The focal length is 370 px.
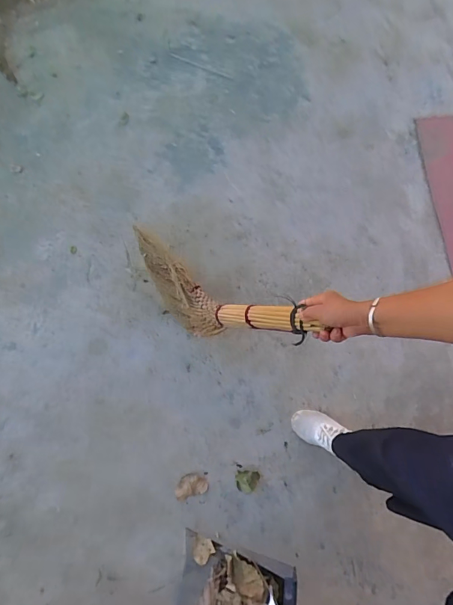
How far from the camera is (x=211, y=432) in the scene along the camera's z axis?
1087 millimetres

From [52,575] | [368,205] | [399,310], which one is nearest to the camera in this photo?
[399,310]

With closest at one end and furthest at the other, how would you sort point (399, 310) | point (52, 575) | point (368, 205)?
point (399, 310) < point (52, 575) < point (368, 205)

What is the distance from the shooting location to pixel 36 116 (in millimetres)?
1367

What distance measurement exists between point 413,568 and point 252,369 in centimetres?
67.9

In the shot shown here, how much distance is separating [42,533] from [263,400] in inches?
27.65

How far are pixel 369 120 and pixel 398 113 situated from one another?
0.361 feet

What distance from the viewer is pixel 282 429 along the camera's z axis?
3.580 feet

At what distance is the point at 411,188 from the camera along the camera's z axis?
1.28 m

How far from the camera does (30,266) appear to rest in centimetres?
122.9

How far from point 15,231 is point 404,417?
138.0cm

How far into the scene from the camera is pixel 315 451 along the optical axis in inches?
41.83

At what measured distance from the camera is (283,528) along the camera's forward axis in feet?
3.36

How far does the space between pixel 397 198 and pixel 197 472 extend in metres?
1.09

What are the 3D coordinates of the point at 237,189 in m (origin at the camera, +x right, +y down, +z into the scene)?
(0.036, -0.387, 1.276)

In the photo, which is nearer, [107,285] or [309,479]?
[309,479]

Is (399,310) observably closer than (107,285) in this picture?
Yes

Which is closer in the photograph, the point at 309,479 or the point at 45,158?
the point at 309,479

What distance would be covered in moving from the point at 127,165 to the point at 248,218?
18.46 inches

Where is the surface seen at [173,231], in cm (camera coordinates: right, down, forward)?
(-17.3, -23.0, 121.6)

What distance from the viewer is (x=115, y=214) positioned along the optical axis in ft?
4.11

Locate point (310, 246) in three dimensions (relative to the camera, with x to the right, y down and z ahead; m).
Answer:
(0.279, -0.184, 1.235)

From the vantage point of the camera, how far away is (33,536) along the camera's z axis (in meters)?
1.01
